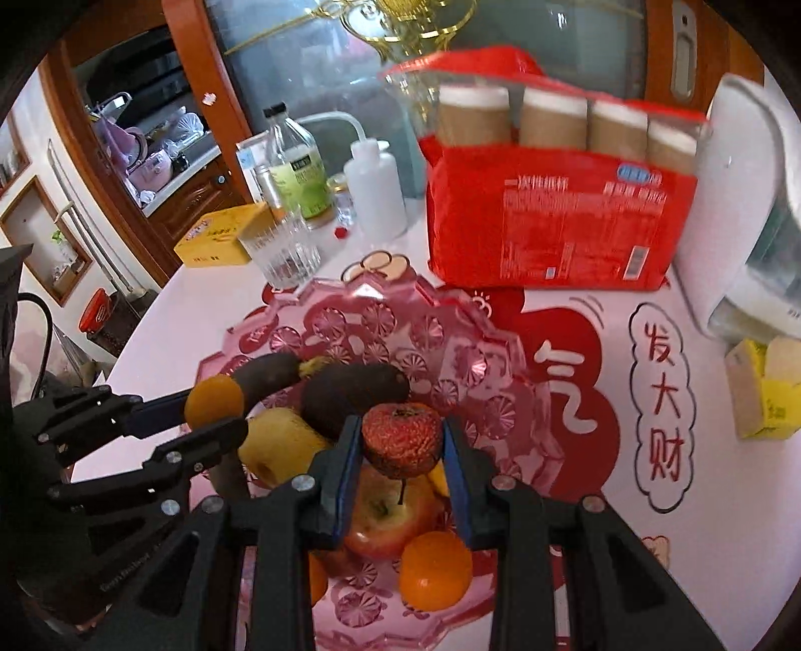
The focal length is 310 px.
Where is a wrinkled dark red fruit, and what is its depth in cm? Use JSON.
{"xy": [401, 437], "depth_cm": 10.6}
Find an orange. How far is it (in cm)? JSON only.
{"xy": [435, 577], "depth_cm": 10.9}
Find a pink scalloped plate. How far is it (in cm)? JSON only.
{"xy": [463, 367], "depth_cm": 21.6}
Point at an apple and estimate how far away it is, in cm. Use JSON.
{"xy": [382, 525], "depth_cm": 14.5}
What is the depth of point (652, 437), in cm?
19.0
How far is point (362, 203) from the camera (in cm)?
33.8
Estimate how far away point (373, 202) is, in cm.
33.5
